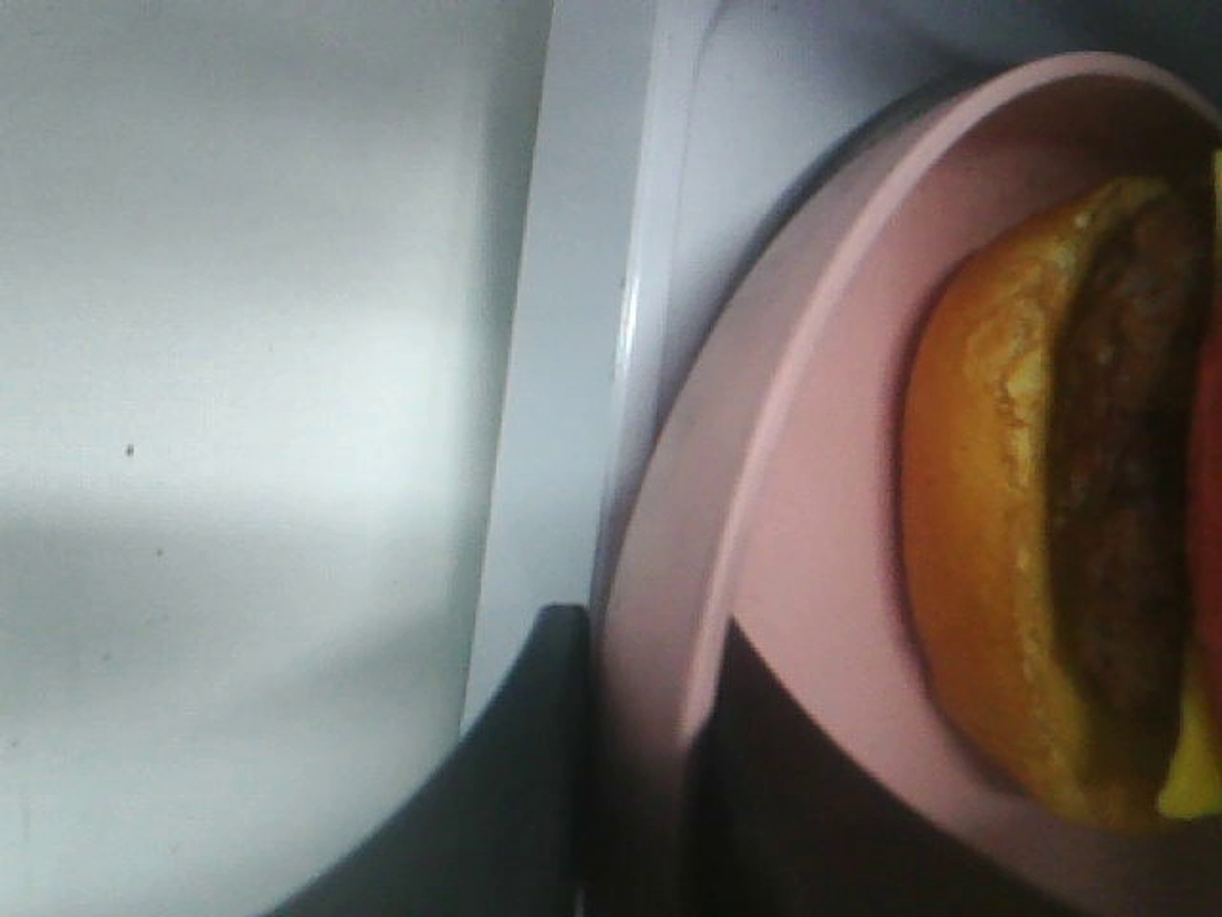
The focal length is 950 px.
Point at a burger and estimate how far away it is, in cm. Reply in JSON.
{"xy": [1070, 575], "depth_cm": 13.7}
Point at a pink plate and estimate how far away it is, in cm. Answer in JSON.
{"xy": [821, 480], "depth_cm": 14.4}
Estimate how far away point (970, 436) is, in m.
0.14
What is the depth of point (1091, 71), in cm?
12.9
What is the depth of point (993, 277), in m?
0.14
